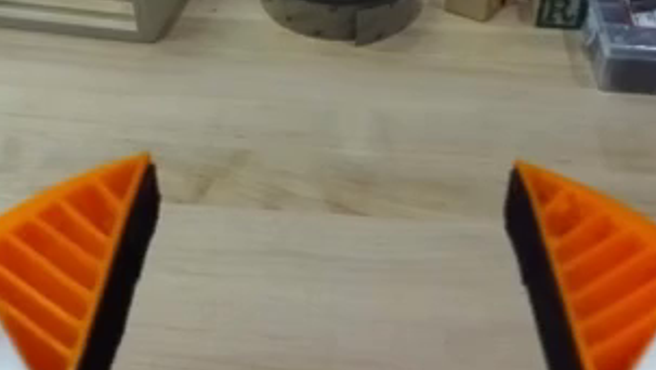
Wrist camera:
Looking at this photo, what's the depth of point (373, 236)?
~39.0 centimetres
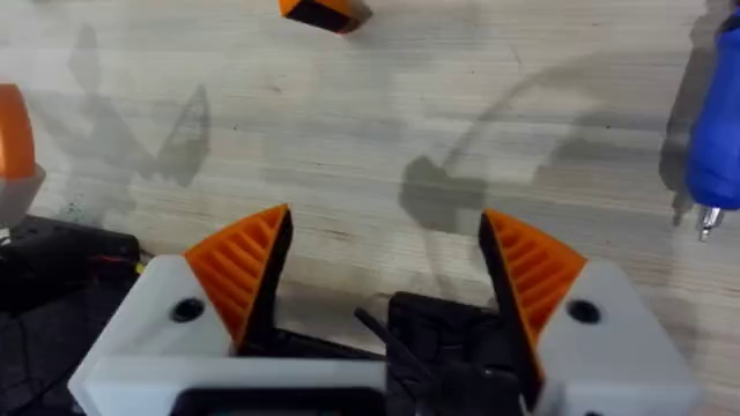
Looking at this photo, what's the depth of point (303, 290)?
~41.1 centimetres
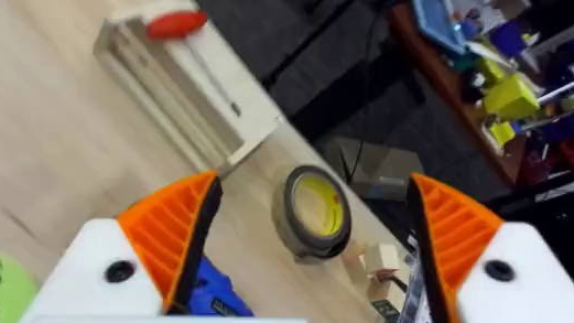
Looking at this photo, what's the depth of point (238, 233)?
~44.0 centimetres
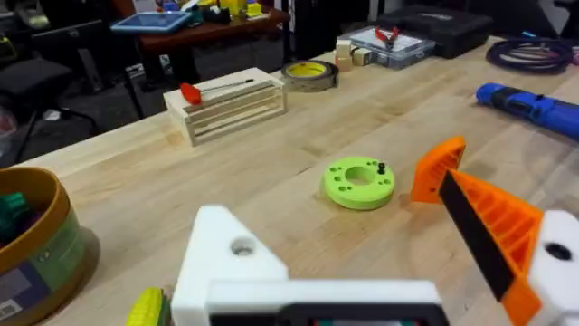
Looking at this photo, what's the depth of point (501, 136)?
~50.2 centimetres
